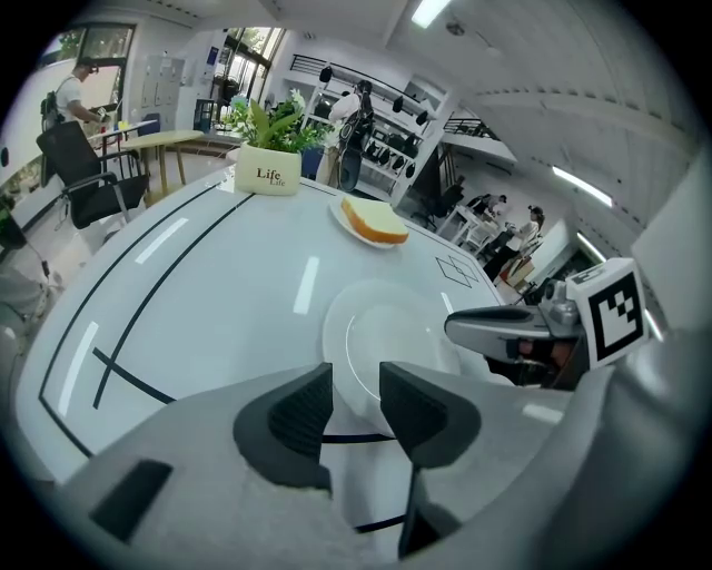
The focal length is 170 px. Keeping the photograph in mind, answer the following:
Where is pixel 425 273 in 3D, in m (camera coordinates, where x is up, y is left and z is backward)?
(0.012, -0.129, -0.295)

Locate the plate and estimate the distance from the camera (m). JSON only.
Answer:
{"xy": [389, 333], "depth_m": 0.169}

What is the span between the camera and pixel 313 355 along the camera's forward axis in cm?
12.7

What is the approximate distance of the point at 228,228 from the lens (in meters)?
0.179

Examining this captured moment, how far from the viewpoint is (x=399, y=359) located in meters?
0.152

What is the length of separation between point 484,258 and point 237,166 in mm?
5128

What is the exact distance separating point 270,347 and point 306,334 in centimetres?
3.1

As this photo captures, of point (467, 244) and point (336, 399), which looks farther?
point (467, 244)

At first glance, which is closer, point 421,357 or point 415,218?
point 421,357

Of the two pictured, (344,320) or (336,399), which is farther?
(344,320)

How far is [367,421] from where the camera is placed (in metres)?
0.103

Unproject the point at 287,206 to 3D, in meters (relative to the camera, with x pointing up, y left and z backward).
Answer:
(0.126, 0.115, -0.262)

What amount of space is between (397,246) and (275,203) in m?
0.238

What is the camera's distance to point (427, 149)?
2463 mm

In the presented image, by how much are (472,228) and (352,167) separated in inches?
94.51

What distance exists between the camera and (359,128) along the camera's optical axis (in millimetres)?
1286

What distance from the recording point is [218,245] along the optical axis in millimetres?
157

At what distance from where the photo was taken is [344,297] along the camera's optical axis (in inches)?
6.96
